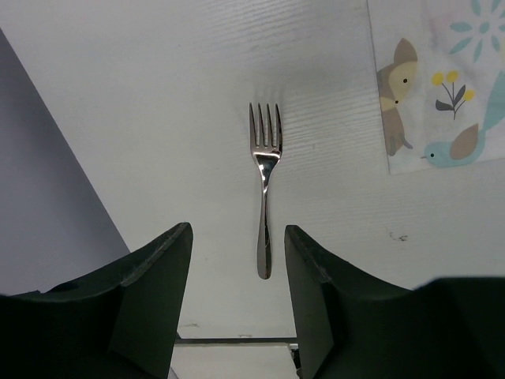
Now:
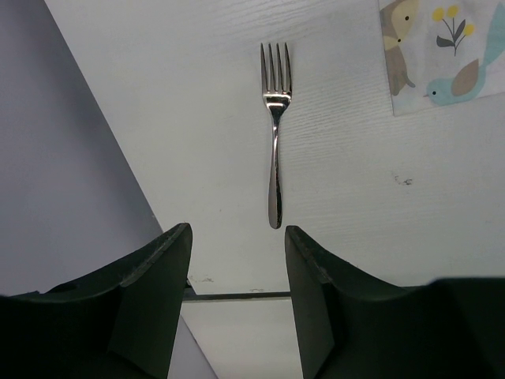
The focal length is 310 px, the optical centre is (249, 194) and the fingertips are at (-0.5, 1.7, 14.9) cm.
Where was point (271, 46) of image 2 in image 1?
[261, 106]
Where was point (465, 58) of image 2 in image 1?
[464, 122]
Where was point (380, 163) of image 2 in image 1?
[375, 219]
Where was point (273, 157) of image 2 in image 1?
[262, 212]
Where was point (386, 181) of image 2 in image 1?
[380, 237]
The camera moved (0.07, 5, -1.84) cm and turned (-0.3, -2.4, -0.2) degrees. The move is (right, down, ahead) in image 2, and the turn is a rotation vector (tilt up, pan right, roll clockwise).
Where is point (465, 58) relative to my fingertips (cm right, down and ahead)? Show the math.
Match in image 1: (464, 122)
Lens distortion: small
Corrected for the turn = (464, 122) rotated by (0.3, 2.4, 0.2) degrees = (484, 119)
Disparity in y = 119 - 58 = 61 px
Pixels from centre = 119 - 194 = -75 px
Depth = (focal length × move down - pixels from centre × move ahead) / disparity = (310 × 5 - (-75) × (-1.84)) / 61 = (1550 - 138) / 61 = 1412 / 61 = 23.1 cm
Right of the camera ≈ 16.4 cm
Down from the camera ≈ -10.3 cm
Offset = (right, down, depth) - fingertips = (16.4, -10.3, 23.1) - (-0.5, 1.7, 14.9) = (16.9, -12.0, 8.2) cm
Would closing now pinch that exact spot? no
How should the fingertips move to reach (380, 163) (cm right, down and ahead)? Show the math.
Match in image 1: (375, 219)
Lens distortion: small
Corrected for the turn = (375, 219) rotated by (0.3, 2.4, 0.2) degrees = (390, 218)
Disparity in y = 218 - 163 = 55 px
Pixels from centre = 218 - 194 = 24 px
Depth = (focal length × move down - pixels from centre × move ahead) / disparity = (310 × 5 - 24 × (-1.84)) / 55 = (1550 - (-44.16)) / 55 = 1594.16 / 55 = 29.0 cm
Right of the camera = (x - centre x) × depth / focal length = (380 - 249) × 29.0 / 310 = 12.3 cm
Down from the camera = (y - centre y) × depth / focal length = (163 - 194) × 29.0 / 310 = -2.9 cm
Offset = (right, down, depth) - fingertips = (12.3, -2.9, 29.0) - (-0.5, 1.7, 14.9) = (12.8, -4.6, 14.1) cm
Would closing now pinch that exact spot? no
